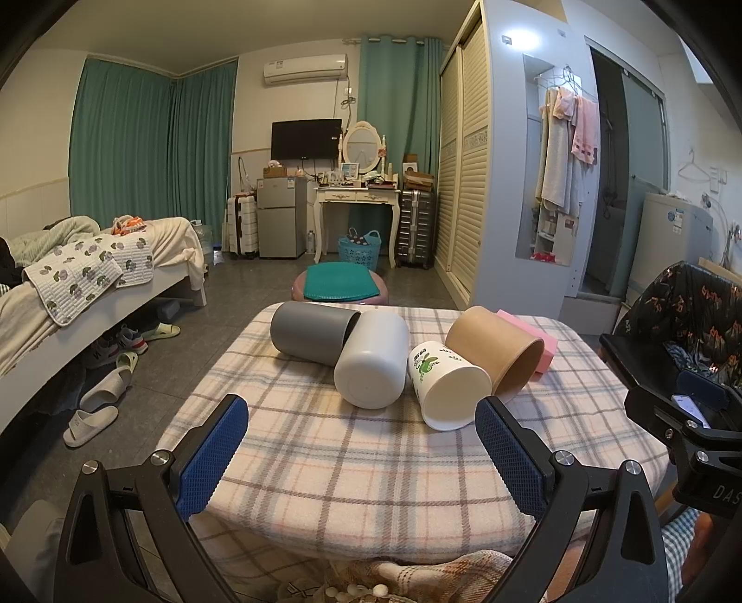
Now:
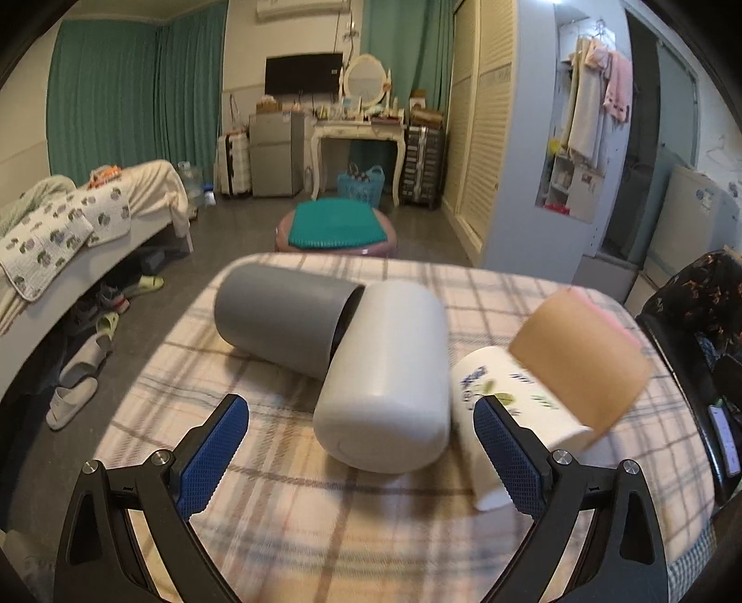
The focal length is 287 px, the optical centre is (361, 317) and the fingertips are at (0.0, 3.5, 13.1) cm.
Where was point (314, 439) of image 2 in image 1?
[332, 396]
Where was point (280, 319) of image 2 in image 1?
[313, 331]
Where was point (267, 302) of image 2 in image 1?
[306, 323]
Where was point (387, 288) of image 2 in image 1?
[372, 315]
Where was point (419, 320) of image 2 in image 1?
[388, 328]
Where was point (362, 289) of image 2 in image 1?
[359, 314]
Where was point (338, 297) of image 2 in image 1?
[344, 318]
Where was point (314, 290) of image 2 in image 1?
[331, 314]
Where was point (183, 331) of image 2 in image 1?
[240, 346]
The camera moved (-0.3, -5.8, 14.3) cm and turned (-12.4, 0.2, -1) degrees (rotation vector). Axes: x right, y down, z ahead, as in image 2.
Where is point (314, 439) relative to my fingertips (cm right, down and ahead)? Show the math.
In image 1: (332, 396)
Lens distortion: small
Without the rotation = (332, 396) rotated by (12.4, -0.2, 1) degrees = (331, 332)
Shift in y = 332 − 439 = -107 px
Pixels from centre = 332 − 317 = 15 px
Depth = (focal length × move down − pixels from centre × move ahead) ÷ shift = (287 × (-5.8) − 15 × 14.3) ÷ (-107) = (-1664.6 − 214.5) ÷ (-107) = -1879.1 ÷ (-107) = 17.6 cm
Right of the camera ≈ -3.1 cm
Down from the camera ≈ 8.0 cm
From the fingertips = (right, down, depth) − fingertips = (-3.1, 8.0, 17.6) − (0.0, 3.5, 13.1) = (-3.1, 4.5, 4.5) cm
If I closed now, would that point be between the fingertips? no
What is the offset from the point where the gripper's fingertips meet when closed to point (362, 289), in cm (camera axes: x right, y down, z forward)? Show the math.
In image 1: (359, 314)
Lens distortion: small
Without the rotation = (359, 314) rotated by (12.4, -0.2, 1) degrees = (359, 251)
Shift in y = 251 − 289 = -38 px
Pixels from centre = 251 − 317 = -66 px
Depth = (focal length × move down − pixels from centre × move ahead) ÷ shift = (287 × (-5.8) − (-66) × 14.3) ÷ (-38) = (-1664.6 − (-943.8)) ÷ (-38) = -720.8 ÷ (-38) = 19.0 cm
Right of the camera = (x − centre x) × depth ÷ focal length = (362 − 361) × 19.0 ÷ 287 = 0.1 cm
Down from the camera = (y − centre y) × depth ÷ focal length = (289 − 317) × 19.0 ÷ 287 = -1.9 cm
From the fingertips = (right, down, depth) − fingertips = (0.1, -1.9, 19.0) − (0.0, 3.5, 13.1) = (0.1, -5.4, 5.9) cm
If I closed now, would that point be between the fingertips? no
